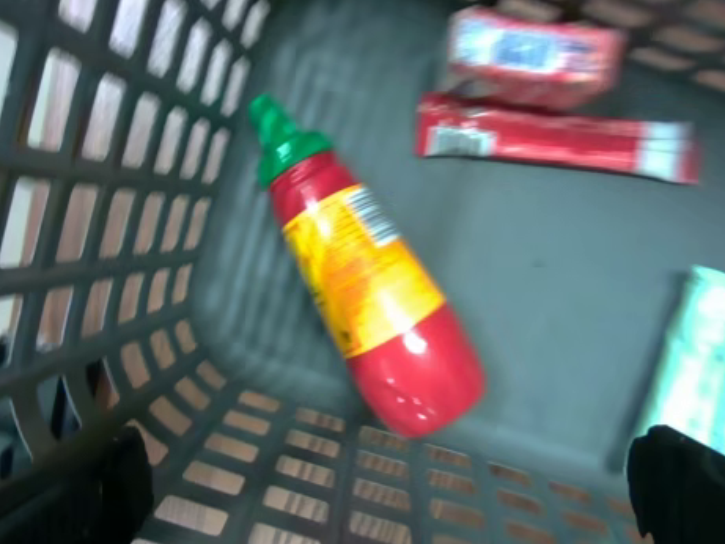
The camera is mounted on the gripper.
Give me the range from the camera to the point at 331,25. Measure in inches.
Depth: 10.7 in.
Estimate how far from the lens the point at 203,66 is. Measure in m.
It's 0.222 m away.
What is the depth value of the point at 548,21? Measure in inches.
The camera is 9.1 in from the point at 548,21.
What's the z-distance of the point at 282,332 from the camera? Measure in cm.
Maybe 29.0 cm.
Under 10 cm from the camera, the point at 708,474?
yes
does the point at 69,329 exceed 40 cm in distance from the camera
no
